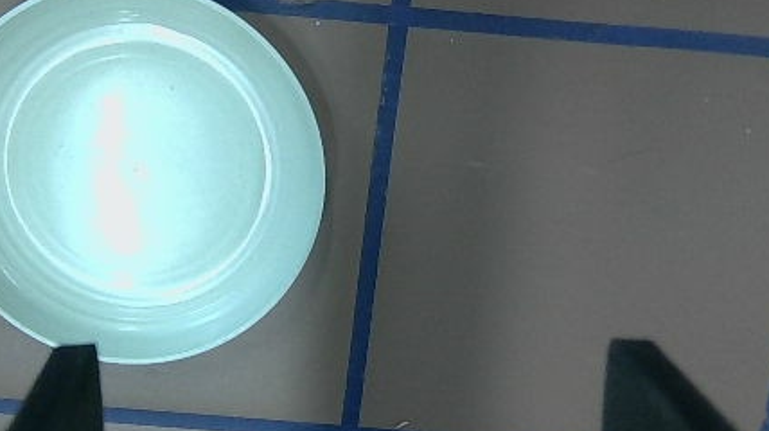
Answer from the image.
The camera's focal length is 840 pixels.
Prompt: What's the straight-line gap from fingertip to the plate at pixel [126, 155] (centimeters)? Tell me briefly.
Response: 29.5 centimetres, roughly.

